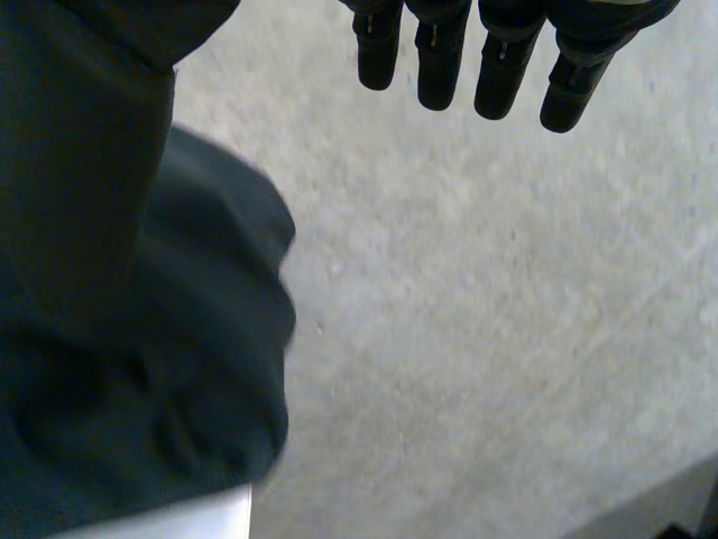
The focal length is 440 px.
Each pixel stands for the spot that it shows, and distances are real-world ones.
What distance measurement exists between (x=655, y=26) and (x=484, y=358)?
0.478 m

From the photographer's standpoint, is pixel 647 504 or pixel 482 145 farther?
pixel 647 504

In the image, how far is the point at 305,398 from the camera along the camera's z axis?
0.660m

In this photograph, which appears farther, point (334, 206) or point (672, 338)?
point (672, 338)

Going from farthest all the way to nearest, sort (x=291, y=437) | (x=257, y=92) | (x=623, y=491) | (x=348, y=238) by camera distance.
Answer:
(x=623, y=491)
(x=291, y=437)
(x=348, y=238)
(x=257, y=92)

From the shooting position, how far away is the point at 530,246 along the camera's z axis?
60.7 cm

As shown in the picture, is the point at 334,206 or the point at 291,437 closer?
the point at 334,206

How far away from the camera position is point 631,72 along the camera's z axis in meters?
0.528

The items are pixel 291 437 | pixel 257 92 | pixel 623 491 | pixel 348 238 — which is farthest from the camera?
pixel 623 491

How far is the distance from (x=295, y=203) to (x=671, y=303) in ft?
1.966

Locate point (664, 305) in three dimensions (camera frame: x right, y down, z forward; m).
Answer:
(0.482, 0.062, 0.682)

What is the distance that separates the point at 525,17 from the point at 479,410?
69.5 cm

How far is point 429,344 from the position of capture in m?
0.649

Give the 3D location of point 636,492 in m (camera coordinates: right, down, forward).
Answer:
(0.559, 0.450, 0.868)

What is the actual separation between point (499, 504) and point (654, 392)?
0.344 meters

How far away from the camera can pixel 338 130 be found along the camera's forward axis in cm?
50.9

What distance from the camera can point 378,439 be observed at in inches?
28.16

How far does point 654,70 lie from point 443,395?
522 millimetres

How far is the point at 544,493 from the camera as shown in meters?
0.830

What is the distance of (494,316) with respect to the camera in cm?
64.6

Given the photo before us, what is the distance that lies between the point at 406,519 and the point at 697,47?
0.842 meters

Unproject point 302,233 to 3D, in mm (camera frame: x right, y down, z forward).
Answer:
(-66, -41, 552)

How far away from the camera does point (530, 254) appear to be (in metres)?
0.612
